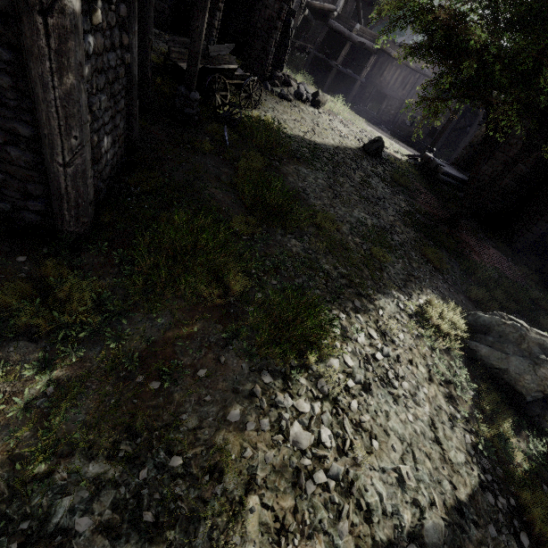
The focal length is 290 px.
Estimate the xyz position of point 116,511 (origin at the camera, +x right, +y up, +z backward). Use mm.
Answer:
(-1513, -2285, -2789)

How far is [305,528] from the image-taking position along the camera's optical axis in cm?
313

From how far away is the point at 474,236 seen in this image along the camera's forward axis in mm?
12808

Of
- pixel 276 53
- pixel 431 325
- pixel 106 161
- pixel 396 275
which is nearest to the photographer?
pixel 106 161

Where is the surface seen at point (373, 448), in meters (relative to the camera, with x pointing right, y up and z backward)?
(1.36, -2.39, -3.94)

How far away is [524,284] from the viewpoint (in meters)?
11.3

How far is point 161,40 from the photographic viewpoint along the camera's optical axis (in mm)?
12208

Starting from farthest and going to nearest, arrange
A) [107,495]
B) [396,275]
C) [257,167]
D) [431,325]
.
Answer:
[257,167] > [396,275] > [431,325] > [107,495]

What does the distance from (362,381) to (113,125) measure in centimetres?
616

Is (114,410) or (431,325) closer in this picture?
(114,410)

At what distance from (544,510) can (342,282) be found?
451 centimetres

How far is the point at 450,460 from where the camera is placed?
4274mm

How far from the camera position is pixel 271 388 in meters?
3.94

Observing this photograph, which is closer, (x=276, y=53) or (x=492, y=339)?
(x=492, y=339)

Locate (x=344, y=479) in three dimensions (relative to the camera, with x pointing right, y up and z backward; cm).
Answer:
(86, -253, -355)

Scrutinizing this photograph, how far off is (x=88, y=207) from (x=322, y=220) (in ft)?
16.9

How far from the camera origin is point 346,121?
18820 millimetres

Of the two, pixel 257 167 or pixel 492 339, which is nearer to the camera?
pixel 492 339

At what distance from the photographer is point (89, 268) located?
440 cm

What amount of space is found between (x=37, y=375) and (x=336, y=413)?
378 centimetres

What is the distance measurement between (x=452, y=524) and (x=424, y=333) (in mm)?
3109

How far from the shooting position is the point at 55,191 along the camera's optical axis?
13.5ft

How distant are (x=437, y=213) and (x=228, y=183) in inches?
409
